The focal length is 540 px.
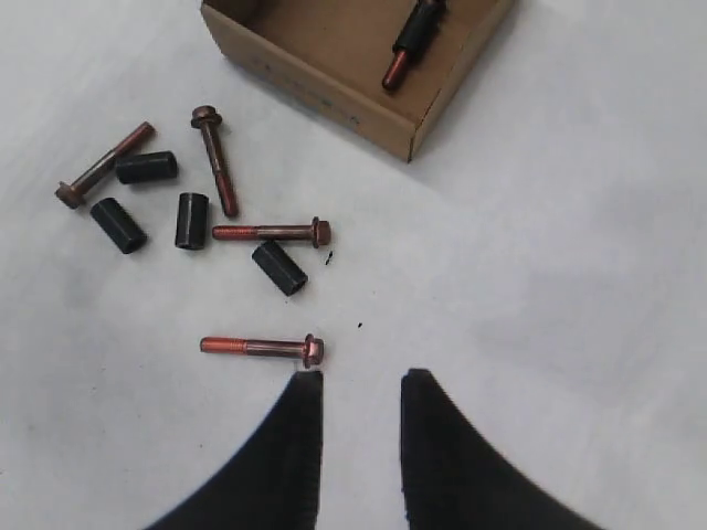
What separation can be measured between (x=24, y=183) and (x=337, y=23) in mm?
231

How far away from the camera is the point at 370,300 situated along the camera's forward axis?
330mm

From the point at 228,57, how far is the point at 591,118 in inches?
9.54

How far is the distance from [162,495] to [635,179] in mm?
343

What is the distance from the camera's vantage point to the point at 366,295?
0.330m

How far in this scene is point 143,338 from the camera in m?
0.329

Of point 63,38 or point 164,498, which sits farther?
point 63,38

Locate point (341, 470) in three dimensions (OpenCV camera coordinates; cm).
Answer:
(-1.0, 13.3, 31.2)

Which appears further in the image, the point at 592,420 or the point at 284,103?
the point at 284,103

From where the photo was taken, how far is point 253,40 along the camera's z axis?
0.313 meters

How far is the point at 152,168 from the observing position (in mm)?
335

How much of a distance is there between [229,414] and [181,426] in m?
0.029

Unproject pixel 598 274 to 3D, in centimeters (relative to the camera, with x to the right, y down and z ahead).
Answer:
(14.6, 2.1, 33.0)

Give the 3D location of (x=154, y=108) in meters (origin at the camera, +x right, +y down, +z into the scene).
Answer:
(-0.136, -0.088, 0.359)

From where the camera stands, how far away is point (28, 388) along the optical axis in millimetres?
325

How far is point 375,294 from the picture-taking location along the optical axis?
330 mm

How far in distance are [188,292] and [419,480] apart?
283 mm

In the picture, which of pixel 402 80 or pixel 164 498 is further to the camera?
pixel 402 80

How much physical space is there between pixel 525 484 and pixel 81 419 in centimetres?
32.1

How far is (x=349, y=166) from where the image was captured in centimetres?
34.7

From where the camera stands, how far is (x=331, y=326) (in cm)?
32.7
